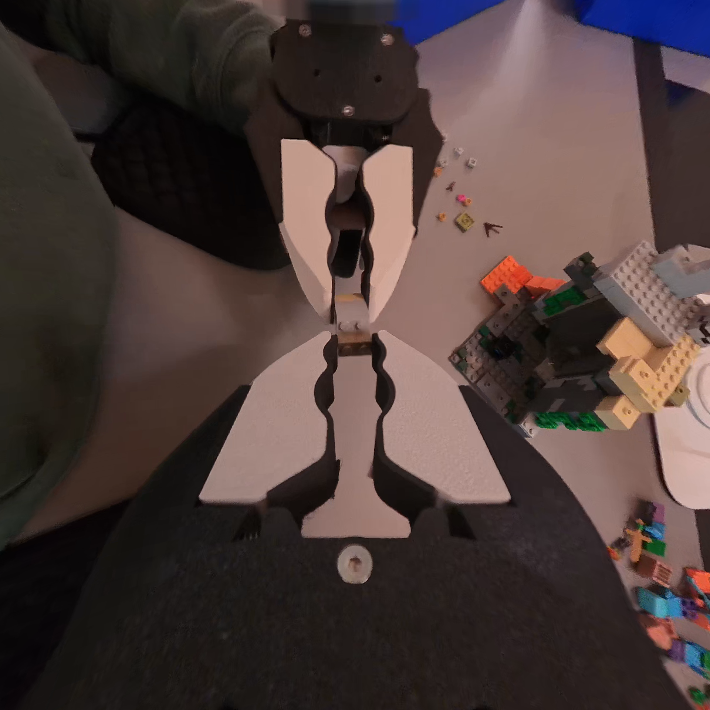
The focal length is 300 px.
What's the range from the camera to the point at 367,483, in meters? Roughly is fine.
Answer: ~0.24 m
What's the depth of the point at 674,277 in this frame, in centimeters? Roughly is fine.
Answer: ~20 cm
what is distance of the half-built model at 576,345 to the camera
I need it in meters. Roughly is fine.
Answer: ~0.28 m
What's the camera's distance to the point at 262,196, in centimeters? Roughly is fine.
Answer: ~25 cm
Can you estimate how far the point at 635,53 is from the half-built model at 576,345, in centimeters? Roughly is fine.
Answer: ~46 cm
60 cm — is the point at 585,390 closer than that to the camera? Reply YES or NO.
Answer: YES
